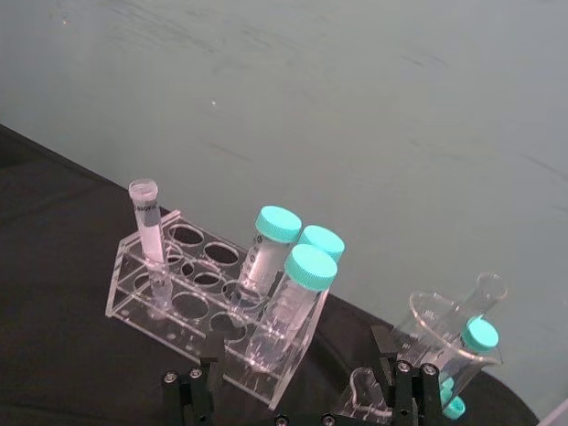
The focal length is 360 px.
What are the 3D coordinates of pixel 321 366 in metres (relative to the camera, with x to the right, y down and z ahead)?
(0.034, 0.140, 0.326)

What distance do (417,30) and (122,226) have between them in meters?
0.569

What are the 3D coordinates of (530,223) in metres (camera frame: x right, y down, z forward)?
(0.459, 0.020, 0.669)

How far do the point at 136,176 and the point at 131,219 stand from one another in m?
0.524

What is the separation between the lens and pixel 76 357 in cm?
25.5

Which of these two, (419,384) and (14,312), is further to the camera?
(14,312)

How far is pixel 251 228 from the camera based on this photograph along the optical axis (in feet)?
2.797

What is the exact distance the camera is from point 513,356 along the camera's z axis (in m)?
0.766

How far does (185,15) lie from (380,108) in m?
0.436

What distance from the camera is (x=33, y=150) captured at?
46.5 cm

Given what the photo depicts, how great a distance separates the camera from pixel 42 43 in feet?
2.727

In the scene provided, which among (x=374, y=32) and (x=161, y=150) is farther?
(x=161, y=150)

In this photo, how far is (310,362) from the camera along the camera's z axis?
1.068 ft

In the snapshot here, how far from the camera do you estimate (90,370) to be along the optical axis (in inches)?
9.91

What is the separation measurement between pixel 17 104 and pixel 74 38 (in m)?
0.263

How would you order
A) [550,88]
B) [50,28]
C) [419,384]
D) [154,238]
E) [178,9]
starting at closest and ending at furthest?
[419,384] → [154,238] → [550,88] → [178,9] → [50,28]

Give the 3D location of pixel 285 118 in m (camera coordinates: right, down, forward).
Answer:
(0.004, -0.194, 0.737)

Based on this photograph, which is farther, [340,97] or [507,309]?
[507,309]

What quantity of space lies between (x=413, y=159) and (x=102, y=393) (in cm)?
62.4

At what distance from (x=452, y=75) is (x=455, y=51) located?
0.125ft

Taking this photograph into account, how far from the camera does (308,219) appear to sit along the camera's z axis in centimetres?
80.1

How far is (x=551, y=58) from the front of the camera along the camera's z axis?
1.894 feet

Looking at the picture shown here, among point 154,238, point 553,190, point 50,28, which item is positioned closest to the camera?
point 154,238
